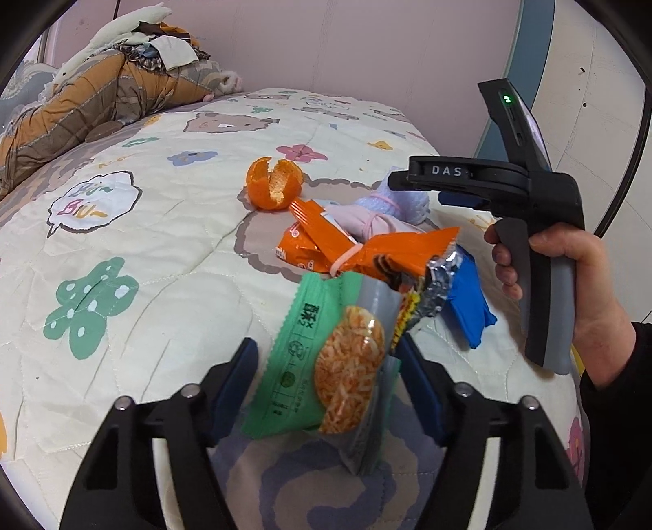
Depth-wise, pixel (287, 84) exceeds pixel (356, 369) by 114.2 centimeters.
Looking through the camera, pixel (303, 126) is about 49.7 centimeters away.
Between pixel (290, 217) and pixel (115, 296), the object deeper in the scene is pixel (290, 217).
Pixel (385, 157) is at a depth of 41.8 centimeters.
Pixel (310, 259) has a depth from the camera of 16.9 centimeters.
The distance separating pixel (290, 217) and pixel (115, 296) is roughly 16.9 centimeters.
